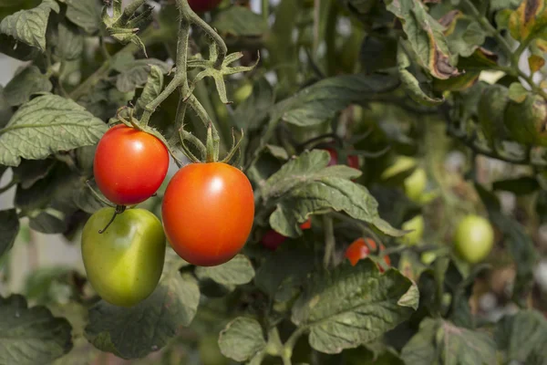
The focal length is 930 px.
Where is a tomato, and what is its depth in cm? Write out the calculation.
Pixel: (208, 213)
Opposite edges: (201, 265), (214, 162)
Size in pixels = √((214 - 201)² + (265 - 162)²) = 104 px
Real size ≈ 5.9 cm
Depth = focal length × real size / size in pixels = 930 × 5.9 / 104 = 52.8 cm
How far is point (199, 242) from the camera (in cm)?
52.7
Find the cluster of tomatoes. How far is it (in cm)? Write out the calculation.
Pixel: (184, 215)
Opposite edges: (82, 248), (246, 179)
Size in pixels = √((246 - 82)² + (248 - 179)²) = 178 px
Real size ≈ 10.2 cm
Depth = focal length × real size / size in pixels = 930 × 10.2 / 178 = 53.3 cm
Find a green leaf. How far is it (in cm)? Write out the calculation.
Pixel: (318, 194)
Opposite edges: (263, 185), (402, 233)
Size in pixels = √((402 - 263)² + (233 - 185)²) = 147 px
Real size ≈ 9.9 cm
Depth = focal length × real size / size in pixels = 930 × 9.9 / 147 = 62.6 cm
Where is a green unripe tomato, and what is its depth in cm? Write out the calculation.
Pixel: (123, 255)
Opposite edges: (123, 213), (124, 306)
Size in pixels = √((124 - 123)² + (306 - 213)²) = 93 px
Real size ≈ 5.8 cm
Depth = focal length × real size / size in pixels = 930 × 5.8 / 93 = 58.0 cm
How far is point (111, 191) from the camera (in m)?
0.527
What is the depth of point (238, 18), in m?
0.788
